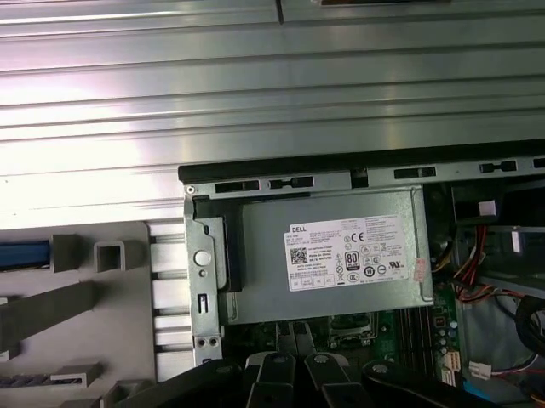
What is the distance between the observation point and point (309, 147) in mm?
382

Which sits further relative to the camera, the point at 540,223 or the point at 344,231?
the point at 540,223

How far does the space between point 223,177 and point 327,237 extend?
76mm

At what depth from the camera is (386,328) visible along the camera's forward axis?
1.157 ft

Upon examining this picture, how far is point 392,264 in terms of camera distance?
0.710ft

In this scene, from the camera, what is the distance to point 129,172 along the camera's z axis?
14.76 inches

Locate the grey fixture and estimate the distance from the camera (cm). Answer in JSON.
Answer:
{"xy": [86, 297], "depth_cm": 34.8}

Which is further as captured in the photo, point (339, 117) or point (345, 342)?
point (339, 117)

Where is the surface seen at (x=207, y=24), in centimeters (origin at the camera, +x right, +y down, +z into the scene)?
(-7.5, -21.4, 38.6)

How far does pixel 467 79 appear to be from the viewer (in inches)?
15.41

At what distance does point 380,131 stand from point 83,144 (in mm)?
336

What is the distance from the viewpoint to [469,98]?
0.390 m

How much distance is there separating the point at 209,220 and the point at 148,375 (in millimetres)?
251

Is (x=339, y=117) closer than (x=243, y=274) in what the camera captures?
No

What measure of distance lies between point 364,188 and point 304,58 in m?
0.238

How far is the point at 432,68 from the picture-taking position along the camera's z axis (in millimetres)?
391

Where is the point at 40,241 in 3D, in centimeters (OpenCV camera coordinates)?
(-22.0, 3.2, 31.6)

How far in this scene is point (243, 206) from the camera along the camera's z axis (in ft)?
0.706
